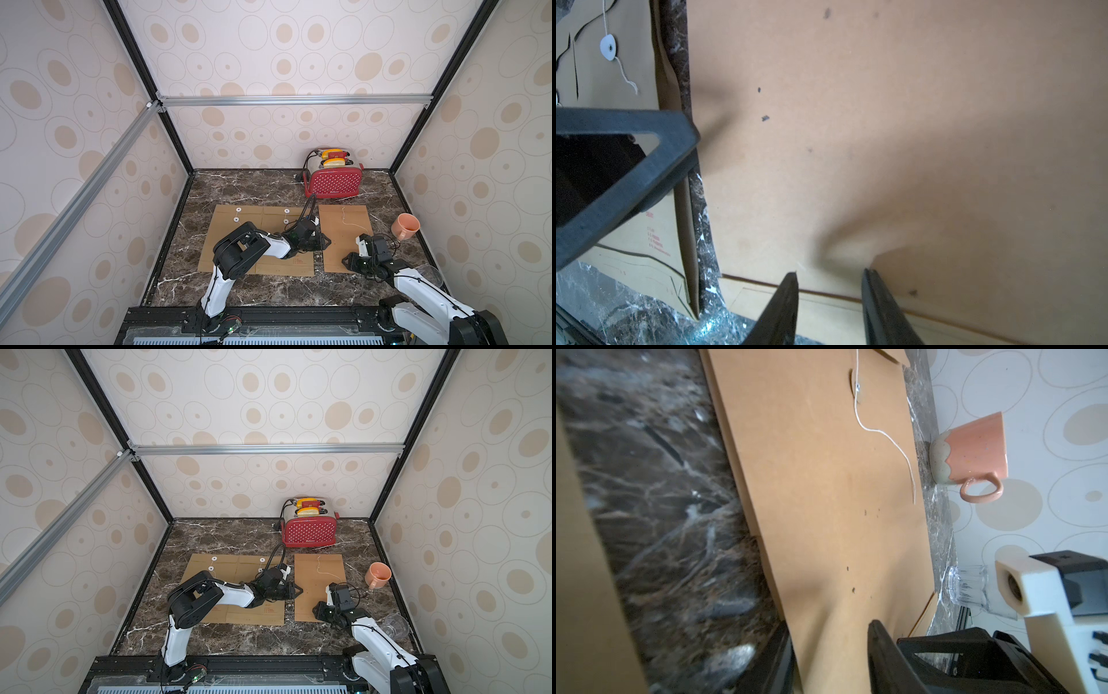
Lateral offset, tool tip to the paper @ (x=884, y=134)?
Right: 1 inch.
